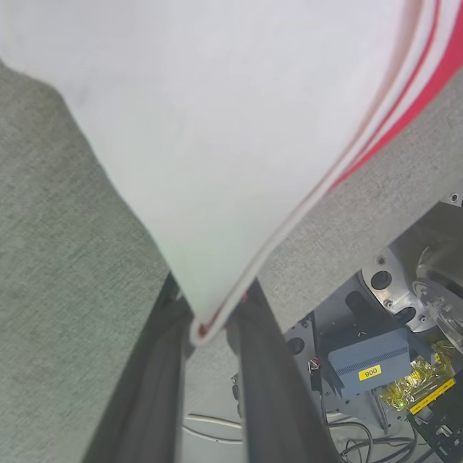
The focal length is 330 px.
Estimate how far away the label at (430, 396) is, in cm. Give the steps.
Physical span ≈ 8.1 cm
Opposite edges: (411, 412), (453, 380)
Apparent span = √((453 − 411)² + (412 − 380)²) = 53 px
Depth = focal length × physical span / apparent span = 330 × 8.1 / 53 = 50.4 cm
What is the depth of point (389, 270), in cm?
41.6
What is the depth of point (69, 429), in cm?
14.7
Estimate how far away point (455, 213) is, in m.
0.380
